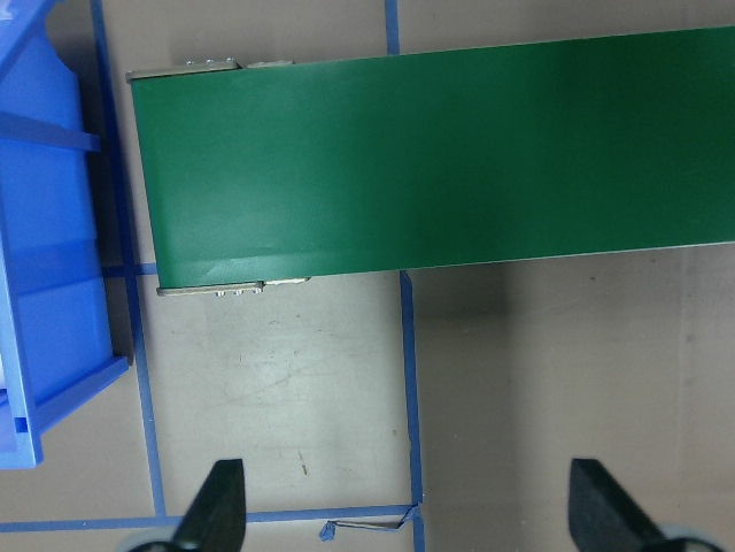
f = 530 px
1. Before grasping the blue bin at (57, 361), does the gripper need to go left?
yes
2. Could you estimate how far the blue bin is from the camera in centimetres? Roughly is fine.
~38 centimeters
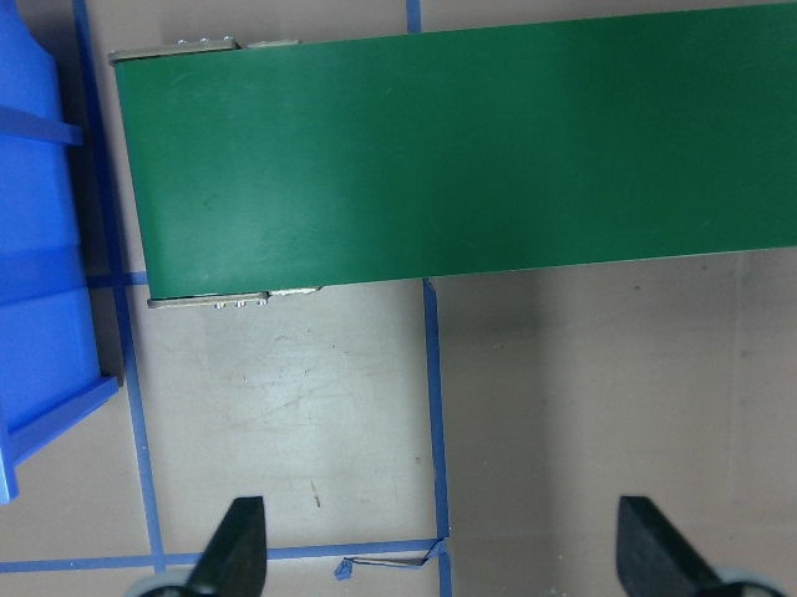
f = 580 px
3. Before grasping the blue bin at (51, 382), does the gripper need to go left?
yes
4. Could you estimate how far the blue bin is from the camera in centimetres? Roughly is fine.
~39 centimeters
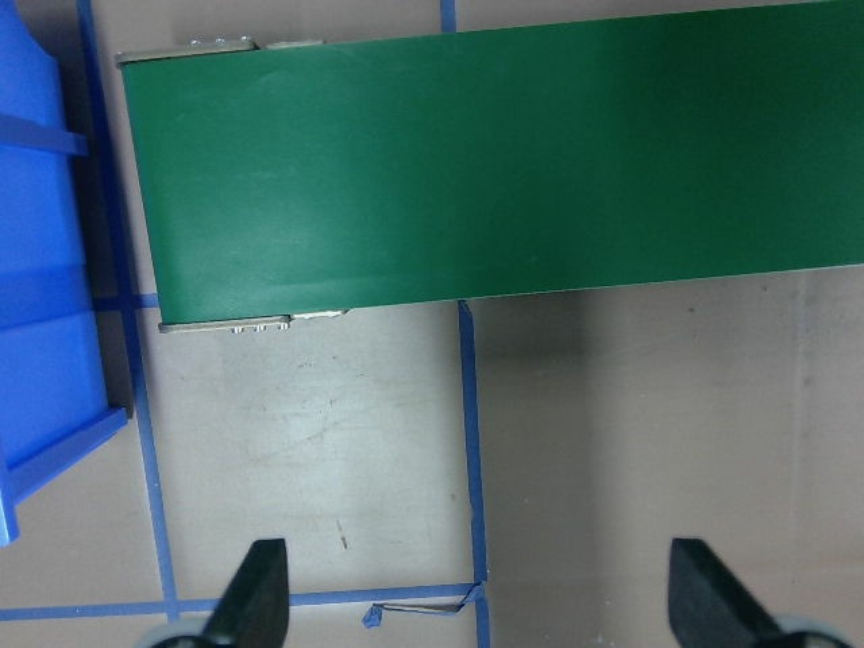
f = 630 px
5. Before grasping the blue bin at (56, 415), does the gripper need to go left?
yes
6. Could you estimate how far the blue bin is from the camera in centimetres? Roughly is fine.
~39 centimeters
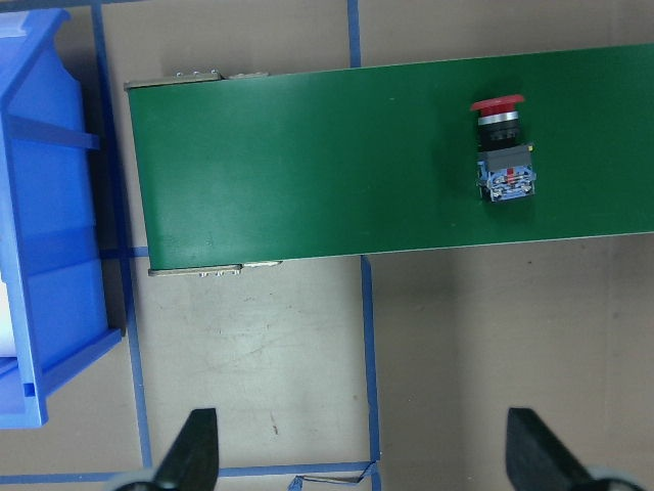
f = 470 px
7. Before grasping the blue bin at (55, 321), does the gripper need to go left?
yes
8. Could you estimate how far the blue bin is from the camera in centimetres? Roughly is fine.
~38 centimeters
